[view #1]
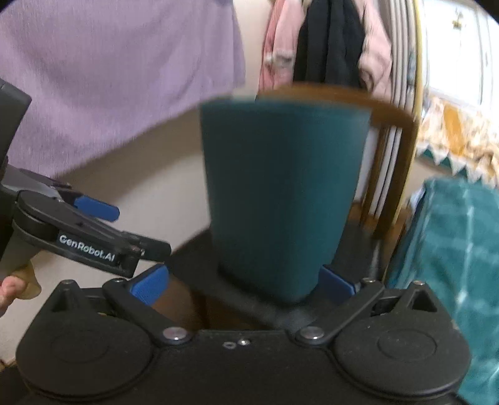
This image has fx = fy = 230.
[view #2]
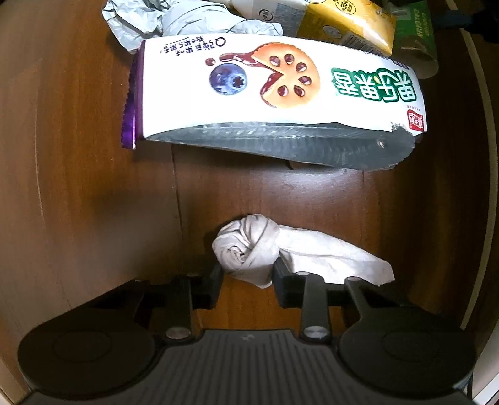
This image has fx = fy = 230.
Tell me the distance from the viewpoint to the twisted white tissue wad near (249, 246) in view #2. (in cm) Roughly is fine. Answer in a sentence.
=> The depth of the twisted white tissue wad near (249, 246) in view #2 is 13 cm.
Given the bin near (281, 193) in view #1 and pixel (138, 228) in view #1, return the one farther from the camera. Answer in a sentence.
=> Checking the bin near (281, 193) in view #1 against pixel (138, 228) in view #1, the farther from the camera turns out to be pixel (138, 228) in view #1.
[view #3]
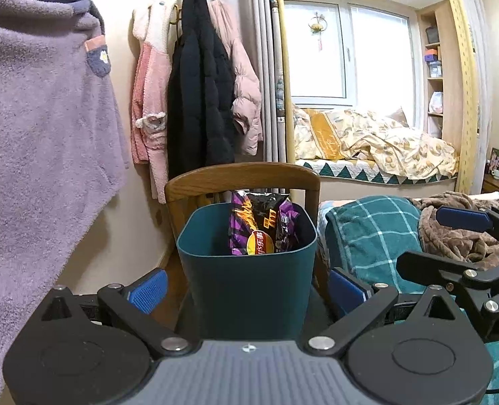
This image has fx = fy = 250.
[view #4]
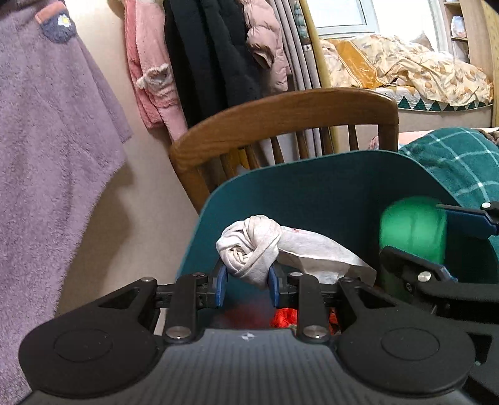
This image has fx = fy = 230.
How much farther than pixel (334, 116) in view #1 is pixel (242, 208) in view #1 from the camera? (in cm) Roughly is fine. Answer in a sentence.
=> Seen from the camera, pixel (242, 208) in view #1 lies further off than pixel (334, 116) in view #1 by about 11 cm.
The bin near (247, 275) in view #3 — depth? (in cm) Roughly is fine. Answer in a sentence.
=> The bin near (247, 275) in view #3 is at a depth of 34 cm.
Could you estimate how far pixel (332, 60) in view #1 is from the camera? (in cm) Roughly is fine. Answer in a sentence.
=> Pixel (332, 60) in view #1 lies at roughly 75 cm from the camera.
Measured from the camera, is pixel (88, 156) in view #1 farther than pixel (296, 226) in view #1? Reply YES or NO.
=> YES.
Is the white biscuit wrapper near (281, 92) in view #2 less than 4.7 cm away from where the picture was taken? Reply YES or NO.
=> NO.
